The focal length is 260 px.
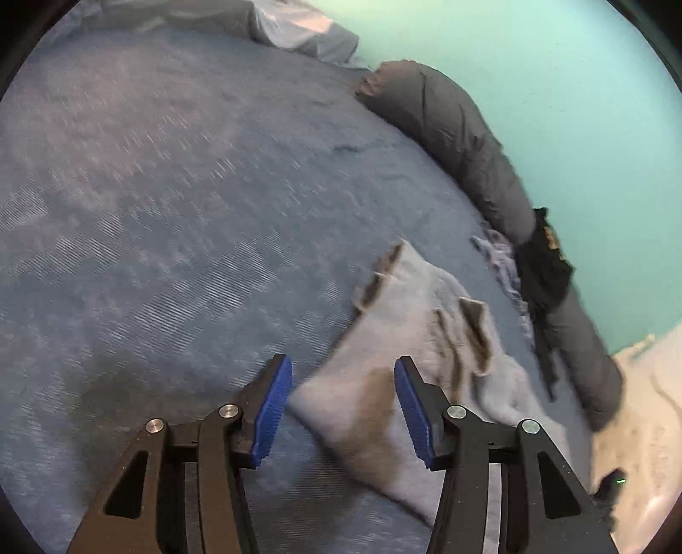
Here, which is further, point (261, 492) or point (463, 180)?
point (463, 180)

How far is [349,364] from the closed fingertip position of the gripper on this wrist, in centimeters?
1.4

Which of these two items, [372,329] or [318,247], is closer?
[372,329]

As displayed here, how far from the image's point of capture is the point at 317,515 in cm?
9.4

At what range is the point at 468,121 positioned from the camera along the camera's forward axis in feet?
1.715

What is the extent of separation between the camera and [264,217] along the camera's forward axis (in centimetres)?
16.3

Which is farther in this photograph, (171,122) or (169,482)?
(171,122)

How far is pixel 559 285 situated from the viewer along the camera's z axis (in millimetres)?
637

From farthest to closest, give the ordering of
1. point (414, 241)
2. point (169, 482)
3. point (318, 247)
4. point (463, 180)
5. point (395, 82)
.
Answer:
point (463, 180) → point (395, 82) → point (414, 241) → point (318, 247) → point (169, 482)

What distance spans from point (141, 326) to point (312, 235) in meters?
0.129

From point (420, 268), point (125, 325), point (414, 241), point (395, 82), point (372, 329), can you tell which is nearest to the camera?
point (125, 325)

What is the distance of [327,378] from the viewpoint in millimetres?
132

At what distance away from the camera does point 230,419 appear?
69 millimetres

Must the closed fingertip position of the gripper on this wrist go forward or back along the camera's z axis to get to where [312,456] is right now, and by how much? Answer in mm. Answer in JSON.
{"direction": "back", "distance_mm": 19}

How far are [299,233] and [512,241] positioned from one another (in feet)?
2.253

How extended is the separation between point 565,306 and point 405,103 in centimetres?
80.7

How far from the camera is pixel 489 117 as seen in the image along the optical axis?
2.360 ft

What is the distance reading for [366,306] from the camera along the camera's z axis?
18.7 cm

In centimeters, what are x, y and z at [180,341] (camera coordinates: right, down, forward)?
(-7.0, 2.3, 9.8)

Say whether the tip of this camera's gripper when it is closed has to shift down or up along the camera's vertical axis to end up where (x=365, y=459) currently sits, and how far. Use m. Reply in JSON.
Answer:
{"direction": "down", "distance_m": 0.057}

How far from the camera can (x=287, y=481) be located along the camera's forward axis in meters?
0.097

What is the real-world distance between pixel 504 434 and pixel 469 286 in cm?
31.5

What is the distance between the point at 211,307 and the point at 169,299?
2.2 centimetres

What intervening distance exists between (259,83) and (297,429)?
40.9cm

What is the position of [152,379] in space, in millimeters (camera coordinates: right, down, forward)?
(-78, 37, 83)

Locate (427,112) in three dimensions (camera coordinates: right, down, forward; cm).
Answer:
(21.4, -43.9, 51.8)

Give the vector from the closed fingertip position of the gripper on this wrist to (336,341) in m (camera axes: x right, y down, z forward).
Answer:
(-0.003, -0.004, 0.024)
